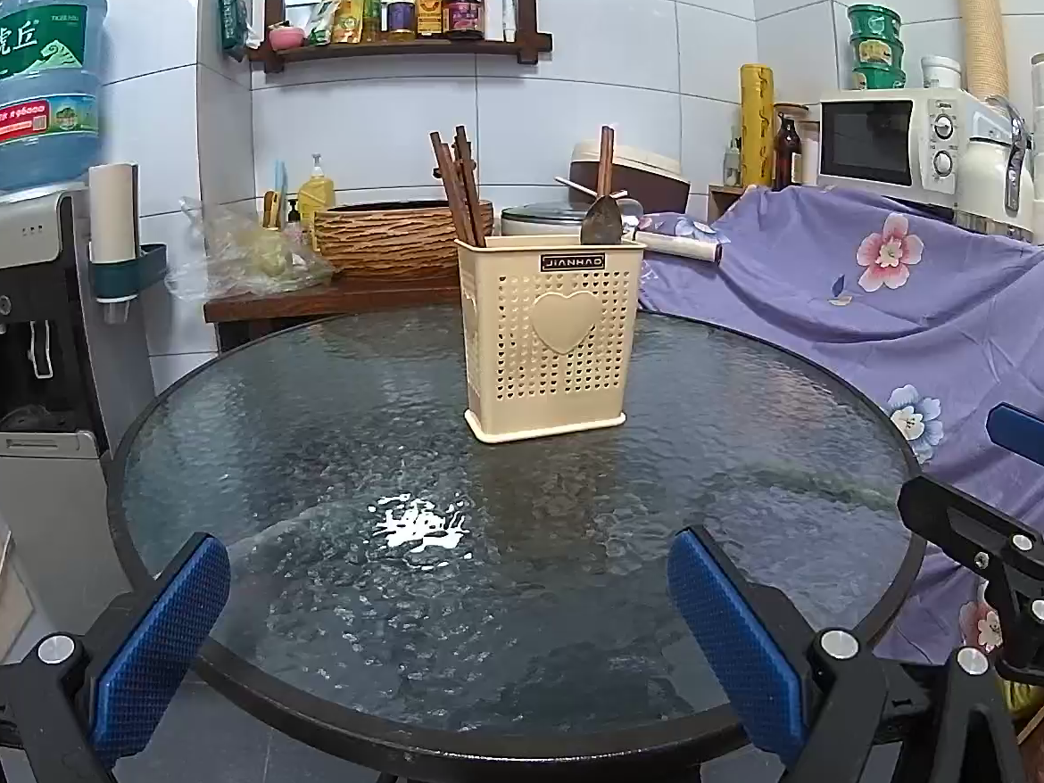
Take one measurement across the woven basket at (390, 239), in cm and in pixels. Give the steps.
Physical span: about 14.6 cm
Opposite edges: (383, 202), (385, 277)
Span in pixels = sqrt((385 - 383)^2 + (277 - 202)^2) = 75 px
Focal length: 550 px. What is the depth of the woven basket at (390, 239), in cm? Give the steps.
Depth = focal length * physical span / span in pixels = 550 * 14.6 / 75 = 107.1 cm
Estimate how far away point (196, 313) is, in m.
1.04
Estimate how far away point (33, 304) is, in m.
0.72
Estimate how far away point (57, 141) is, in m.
0.71
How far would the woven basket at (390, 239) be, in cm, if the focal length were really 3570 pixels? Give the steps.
Depth = focal length * physical span / span in pixels = 3570 * 14.6 / 75 = 695.0 cm
